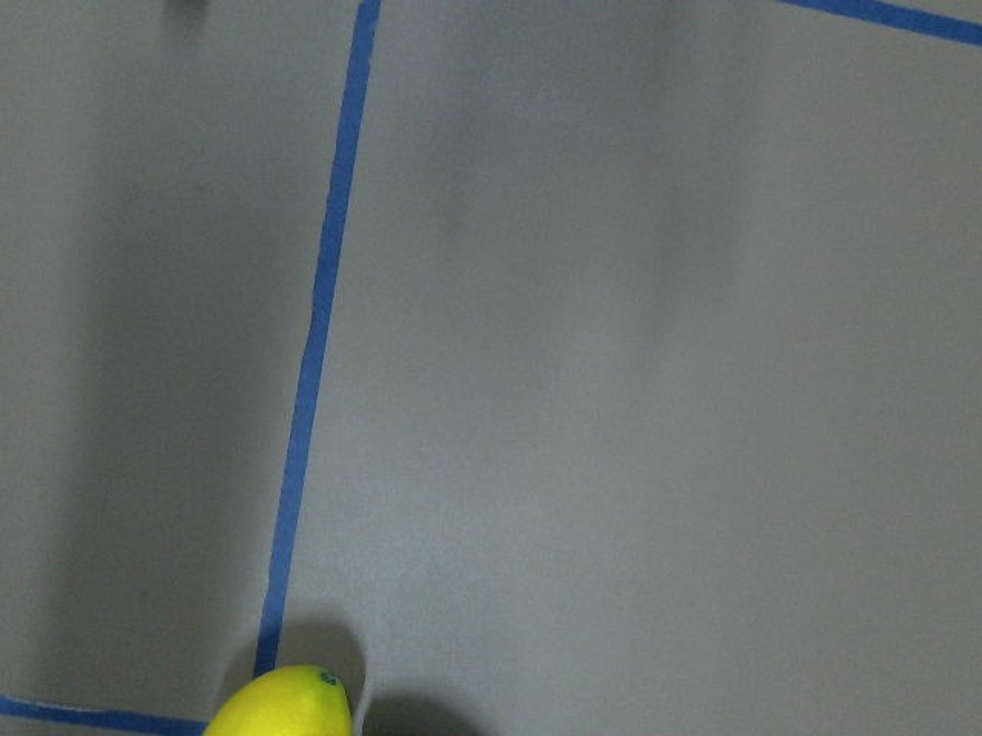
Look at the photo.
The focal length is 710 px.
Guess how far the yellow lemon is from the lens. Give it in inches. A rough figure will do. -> About 12 in.
